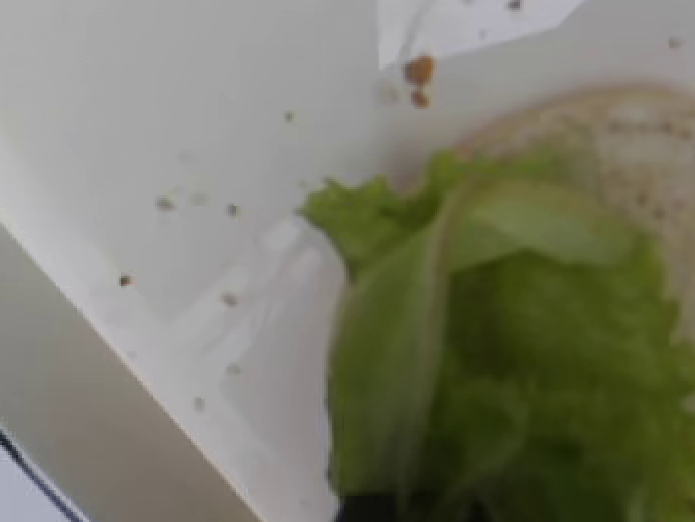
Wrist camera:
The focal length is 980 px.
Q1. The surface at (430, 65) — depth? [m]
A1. About 0.148 meters.

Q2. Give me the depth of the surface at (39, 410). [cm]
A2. About 17.5 centimeters.

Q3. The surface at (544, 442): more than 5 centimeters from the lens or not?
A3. Yes.

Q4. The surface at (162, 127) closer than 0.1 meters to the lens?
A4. No.

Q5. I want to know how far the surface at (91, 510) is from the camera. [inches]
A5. About 6.9 inches.

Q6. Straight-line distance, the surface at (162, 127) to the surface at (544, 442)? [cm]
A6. About 8.4 centimeters.

